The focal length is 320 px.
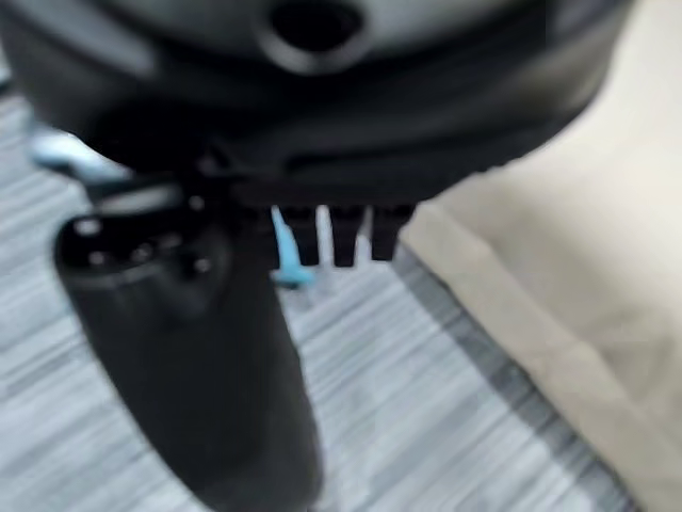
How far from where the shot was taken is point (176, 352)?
7.7 centimetres

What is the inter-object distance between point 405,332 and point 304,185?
0.610 m

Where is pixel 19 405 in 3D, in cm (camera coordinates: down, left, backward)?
(25.3, 58.7, -58.1)

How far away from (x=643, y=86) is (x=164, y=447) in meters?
0.456

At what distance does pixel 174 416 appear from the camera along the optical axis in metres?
0.085

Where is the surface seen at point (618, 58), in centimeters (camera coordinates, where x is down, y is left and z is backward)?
(-21.1, -28.1, -31.8)

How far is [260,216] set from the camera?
86mm

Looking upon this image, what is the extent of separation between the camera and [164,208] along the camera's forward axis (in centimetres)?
6.9

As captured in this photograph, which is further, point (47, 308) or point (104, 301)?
point (47, 308)

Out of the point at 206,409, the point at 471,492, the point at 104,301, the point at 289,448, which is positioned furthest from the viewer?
the point at 471,492

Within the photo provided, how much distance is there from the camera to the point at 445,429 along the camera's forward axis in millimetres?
569

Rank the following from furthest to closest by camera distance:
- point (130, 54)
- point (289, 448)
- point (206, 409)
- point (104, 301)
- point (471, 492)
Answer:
point (471, 492)
point (289, 448)
point (206, 409)
point (104, 301)
point (130, 54)

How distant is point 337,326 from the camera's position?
64.8 cm

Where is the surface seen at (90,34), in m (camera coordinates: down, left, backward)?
(-0.027, 0.029, -0.037)

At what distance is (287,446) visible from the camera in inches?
4.51

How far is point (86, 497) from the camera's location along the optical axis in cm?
51.9

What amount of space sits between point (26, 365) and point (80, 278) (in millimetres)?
801

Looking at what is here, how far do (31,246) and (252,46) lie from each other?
3.186 ft

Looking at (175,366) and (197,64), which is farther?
(175,366)

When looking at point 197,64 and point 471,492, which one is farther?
point 471,492

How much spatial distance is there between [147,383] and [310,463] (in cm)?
8.3

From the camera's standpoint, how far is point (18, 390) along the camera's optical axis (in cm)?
59.2
